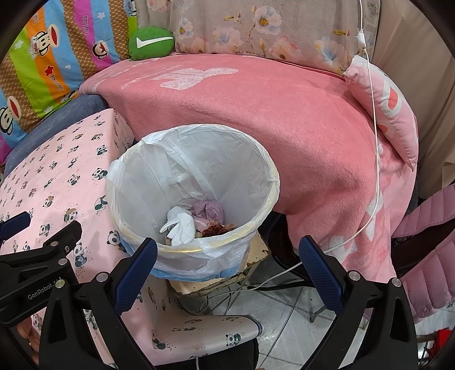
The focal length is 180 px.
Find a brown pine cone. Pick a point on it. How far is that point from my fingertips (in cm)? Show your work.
Where the fingertips would meet: at (230, 240), depth ≈ 12.9 cm
Brown pine cone: at (216, 229), depth ≈ 36.2 cm
Ahead = object depth - fingertip depth = 36.2 - 12.9 = 23.3 cm
Right of the fingertips ≈ -2.6 cm
Down from the fingertips ≈ 4.2 cm
Straight-line distance = √(ahead² + right² + down²) = √(23.3² + (-2.6)² + 4.2²) = 23.8 cm
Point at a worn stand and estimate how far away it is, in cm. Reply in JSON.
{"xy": [256, 253], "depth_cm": 41.7}
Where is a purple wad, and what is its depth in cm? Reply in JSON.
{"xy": [209, 211], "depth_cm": 41.1}
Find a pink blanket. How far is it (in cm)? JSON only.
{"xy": [284, 114], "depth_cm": 30.5}
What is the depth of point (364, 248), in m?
0.263
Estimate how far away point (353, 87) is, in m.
0.343
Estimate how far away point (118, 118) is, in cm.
46.2
